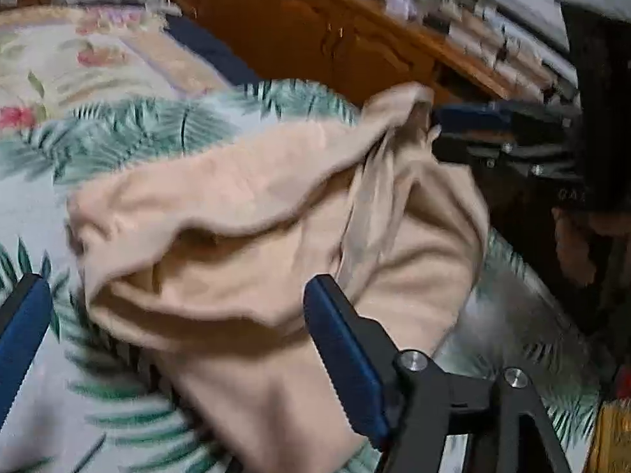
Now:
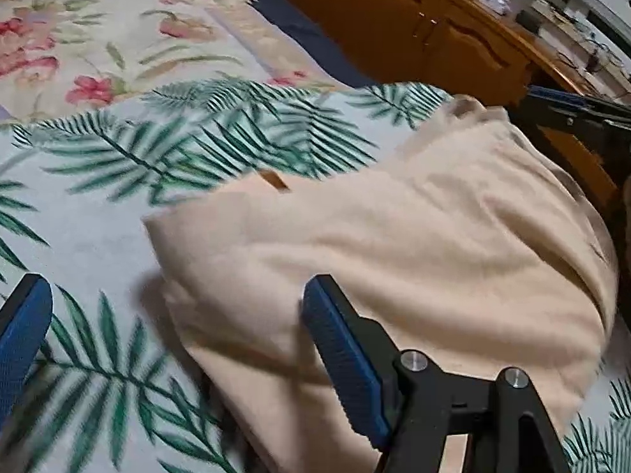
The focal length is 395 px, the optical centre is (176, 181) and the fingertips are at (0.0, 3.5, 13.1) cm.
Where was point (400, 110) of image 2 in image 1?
[271, 105]
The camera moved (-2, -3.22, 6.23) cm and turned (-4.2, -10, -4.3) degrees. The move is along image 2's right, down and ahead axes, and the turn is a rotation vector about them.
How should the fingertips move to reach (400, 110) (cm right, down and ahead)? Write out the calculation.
Match in image 1: (271, 105)
Lens distortion: too large to triangulate
Estimated depth ≈ 26.6 cm
Right of the camera ≈ 17.4 cm
Down from the camera ≈ -5.5 cm
Offset = (right, down, depth) - fingertips = (17.4, -5.5, 26.6) - (0.0, 3.5, 13.1) = (17.4, -9.0, 13.5) cm
Between the fingers? no
